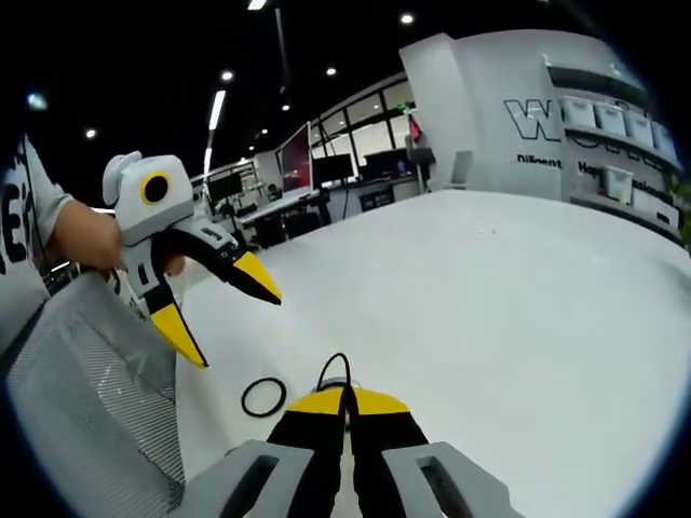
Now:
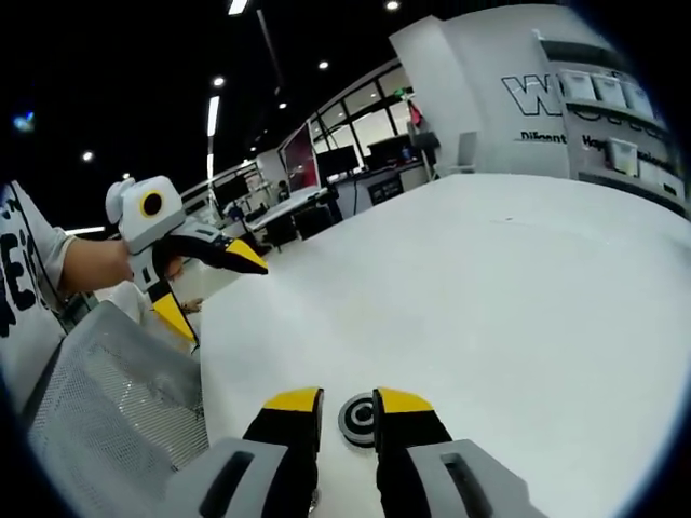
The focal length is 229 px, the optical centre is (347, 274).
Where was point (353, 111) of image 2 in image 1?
[354, 121]
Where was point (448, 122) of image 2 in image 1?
[446, 139]
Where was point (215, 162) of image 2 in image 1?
[213, 157]
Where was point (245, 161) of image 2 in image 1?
[242, 159]
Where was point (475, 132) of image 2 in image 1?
[472, 151]
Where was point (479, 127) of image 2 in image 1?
[476, 147]
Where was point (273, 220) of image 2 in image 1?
[263, 216]
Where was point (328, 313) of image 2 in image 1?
[308, 305]
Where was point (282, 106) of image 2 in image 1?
[285, 108]
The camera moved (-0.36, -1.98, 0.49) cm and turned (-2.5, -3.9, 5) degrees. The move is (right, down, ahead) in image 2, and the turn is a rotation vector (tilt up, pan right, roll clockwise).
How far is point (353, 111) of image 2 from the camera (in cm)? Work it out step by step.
In image 1: (354, 121)
Lens distortion: too large to triangulate
Estimated depth ≈ 337.8 cm
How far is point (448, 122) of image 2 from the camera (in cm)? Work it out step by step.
In image 1: (446, 139)
Lens distortion: too large to triangulate
Estimated depth ≈ 168.3 cm
